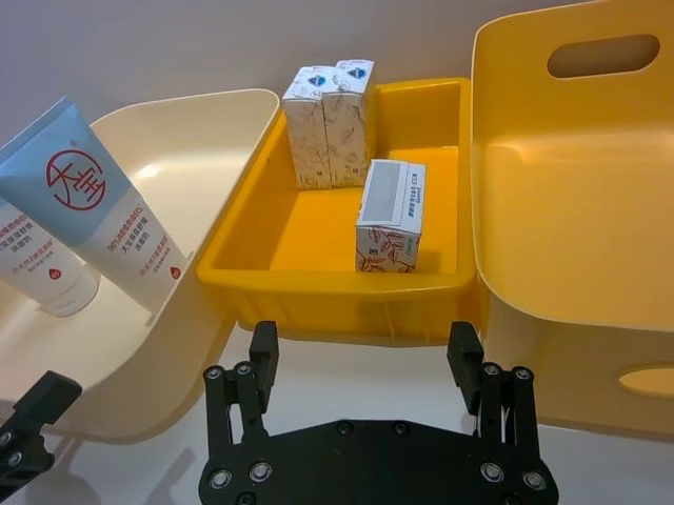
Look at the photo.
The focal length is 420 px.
The spot at pixel [615, 419] has a depth from the camera of 208 millimeters.
The vector from the spot at pixel [378, 403] to the spot at pixel [234, 456] has a length of 166 millimeters.
Given the spot at pixel [501, 155] and the spot at pixel [425, 466], the farther one from the lens is the spot at pixel [501, 155].
Measured from the camera, the spot at pixel [130, 159] is 510 millimeters away.
From the viewpoint of this photo, the spot at pixel [234, 456] is 113 millimeters away.
Between the spot at pixel [318, 104] and the spot at pixel [378, 403], the one more in the foreground is the spot at pixel [378, 403].
